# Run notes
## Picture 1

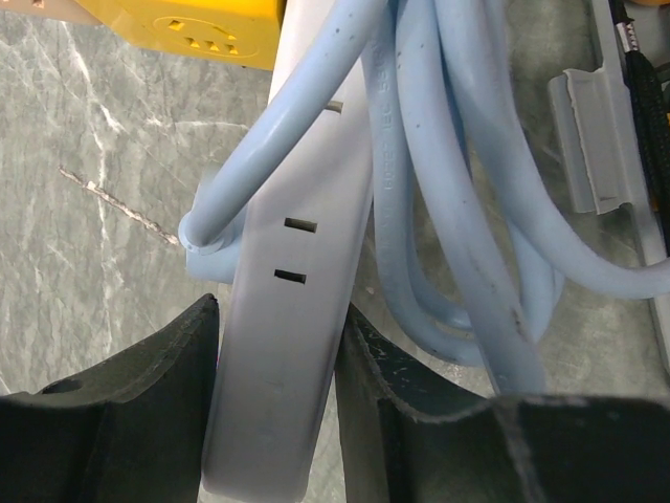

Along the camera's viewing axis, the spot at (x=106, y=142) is 0.251 m out.
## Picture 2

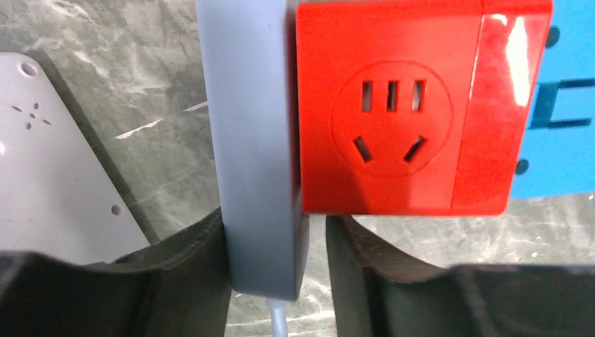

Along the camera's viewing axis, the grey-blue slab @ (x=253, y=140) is 0.091 m out.
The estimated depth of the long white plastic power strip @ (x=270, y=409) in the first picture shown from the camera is 0.114 m.
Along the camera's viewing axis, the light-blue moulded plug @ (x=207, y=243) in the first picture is 0.106 m out.
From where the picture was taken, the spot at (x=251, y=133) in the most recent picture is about 0.090 m away.
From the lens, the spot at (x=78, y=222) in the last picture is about 0.133 m away.
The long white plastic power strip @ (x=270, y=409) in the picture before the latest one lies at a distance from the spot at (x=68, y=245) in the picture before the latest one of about 0.224 m.
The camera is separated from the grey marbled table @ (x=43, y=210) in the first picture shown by 0.278 m.
